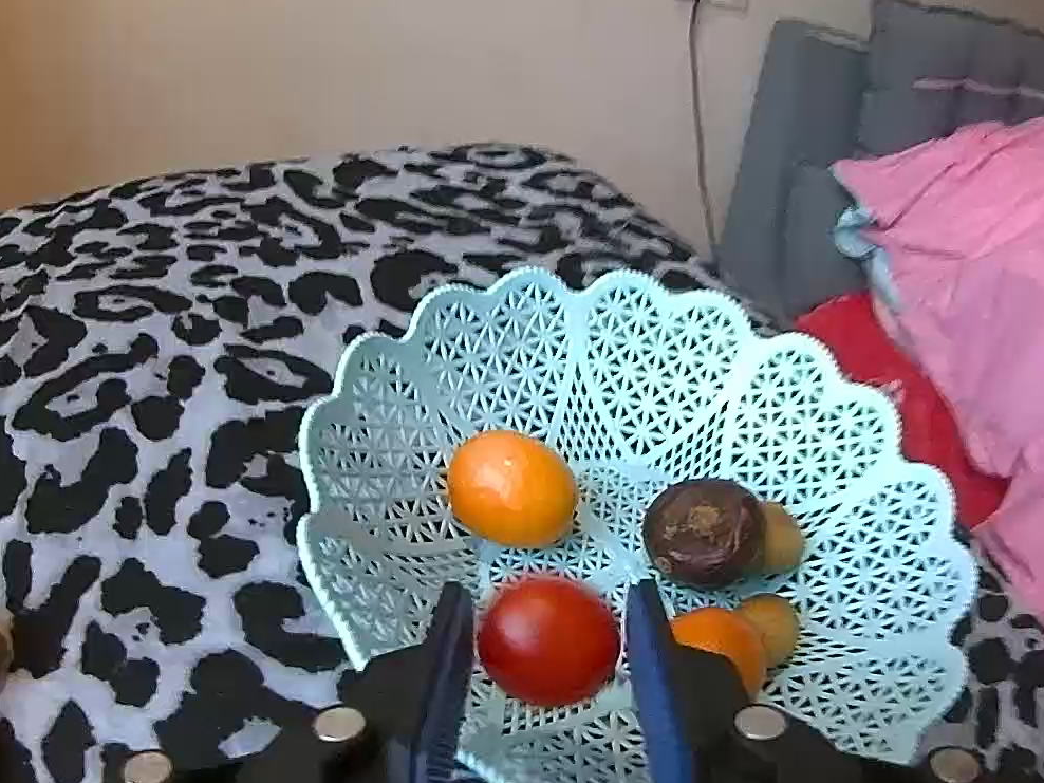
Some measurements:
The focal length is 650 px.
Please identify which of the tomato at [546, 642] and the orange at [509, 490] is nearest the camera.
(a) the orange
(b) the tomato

(b) the tomato

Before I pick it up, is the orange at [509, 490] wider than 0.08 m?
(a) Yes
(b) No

(b) No

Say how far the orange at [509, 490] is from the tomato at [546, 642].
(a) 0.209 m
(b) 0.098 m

(b) 0.098 m

